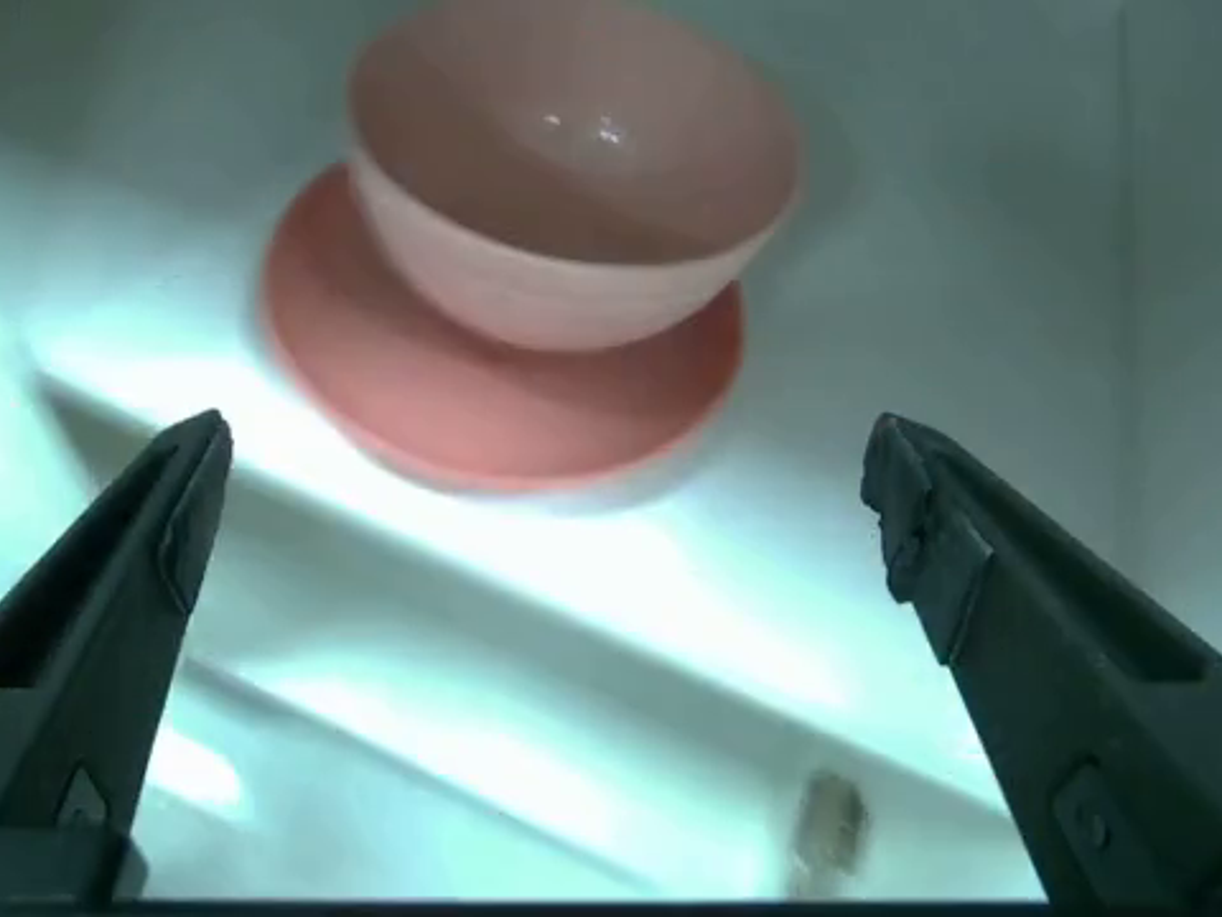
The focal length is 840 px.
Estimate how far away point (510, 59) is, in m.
0.283
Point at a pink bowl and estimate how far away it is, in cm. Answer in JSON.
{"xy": [576, 151], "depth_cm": 29.0}
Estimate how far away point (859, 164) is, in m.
0.324
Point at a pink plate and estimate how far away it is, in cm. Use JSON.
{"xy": [495, 419], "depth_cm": 24.4}
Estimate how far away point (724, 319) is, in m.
0.254
